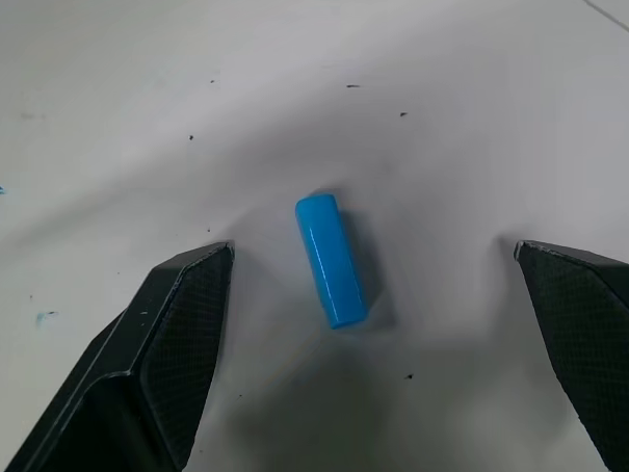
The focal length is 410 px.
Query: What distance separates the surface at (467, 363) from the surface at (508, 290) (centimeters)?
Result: roughly 2.3 cm
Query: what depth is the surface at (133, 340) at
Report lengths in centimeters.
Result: Looks like 6.2 cm.
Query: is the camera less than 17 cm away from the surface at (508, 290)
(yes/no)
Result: Yes
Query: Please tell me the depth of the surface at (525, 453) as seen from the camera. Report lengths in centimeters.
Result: Roughly 9.3 cm.
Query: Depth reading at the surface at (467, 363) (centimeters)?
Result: About 10.3 cm.
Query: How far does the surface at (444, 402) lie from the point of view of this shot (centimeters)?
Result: Roughly 9.8 cm.
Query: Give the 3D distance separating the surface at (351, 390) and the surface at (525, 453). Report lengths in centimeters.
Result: Estimated: 4.2 cm.
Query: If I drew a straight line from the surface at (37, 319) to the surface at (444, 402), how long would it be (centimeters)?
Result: Somewhere around 10.2 cm.
